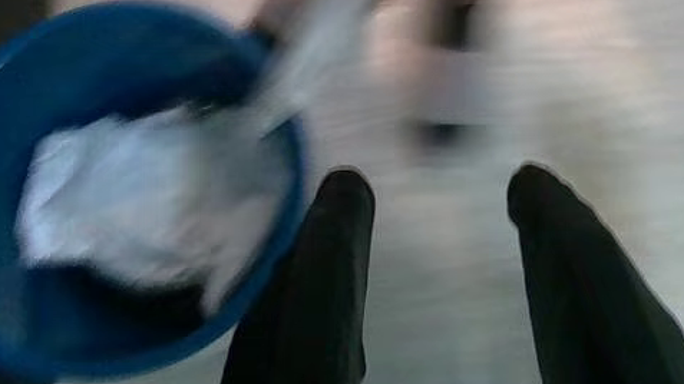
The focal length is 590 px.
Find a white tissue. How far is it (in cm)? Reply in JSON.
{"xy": [159, 201], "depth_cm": 51.6}
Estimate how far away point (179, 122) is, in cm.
54.5
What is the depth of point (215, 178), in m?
0.53
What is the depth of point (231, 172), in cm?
53.4
